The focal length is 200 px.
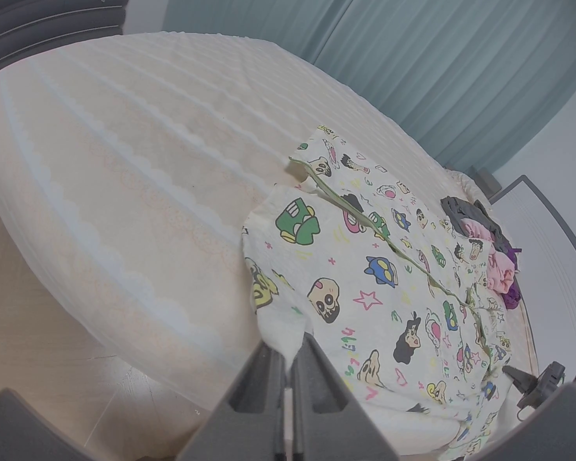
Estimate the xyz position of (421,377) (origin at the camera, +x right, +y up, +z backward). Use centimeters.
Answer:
(14.7, -16.1, -16.7)

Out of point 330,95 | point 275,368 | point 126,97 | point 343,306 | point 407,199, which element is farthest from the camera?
point 330,95

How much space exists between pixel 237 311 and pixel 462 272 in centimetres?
48.0

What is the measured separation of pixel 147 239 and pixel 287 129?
28.8cm

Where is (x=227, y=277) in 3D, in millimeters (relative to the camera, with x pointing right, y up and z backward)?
(-44, -35, -143)

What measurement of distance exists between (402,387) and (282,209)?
0.21m

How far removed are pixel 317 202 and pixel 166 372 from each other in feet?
0.66

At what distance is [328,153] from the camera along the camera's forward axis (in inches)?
12.62

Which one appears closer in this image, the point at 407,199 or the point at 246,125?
the point at 246,125

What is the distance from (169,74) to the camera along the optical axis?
10.95 inches

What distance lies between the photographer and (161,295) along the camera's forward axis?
0.392ft

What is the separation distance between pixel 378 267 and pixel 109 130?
0.34 meters

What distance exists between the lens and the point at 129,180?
145mm

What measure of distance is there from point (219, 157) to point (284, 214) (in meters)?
0.10

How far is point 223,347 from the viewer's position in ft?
0.39

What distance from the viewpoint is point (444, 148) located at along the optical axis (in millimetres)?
1310

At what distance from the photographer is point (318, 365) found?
0.06 meters

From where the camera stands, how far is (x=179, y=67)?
30.8 cm

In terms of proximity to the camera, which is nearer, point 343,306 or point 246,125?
point 343,306

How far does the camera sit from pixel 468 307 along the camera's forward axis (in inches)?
11.52

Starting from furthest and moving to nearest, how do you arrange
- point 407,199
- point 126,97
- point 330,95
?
1. point 330,95
2. point 407,199
3. point 126,97

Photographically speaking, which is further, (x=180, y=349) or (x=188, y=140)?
(x=188, y=140)

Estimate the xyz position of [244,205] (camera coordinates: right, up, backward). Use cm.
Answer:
(-4.2, 2.4, -19.2)
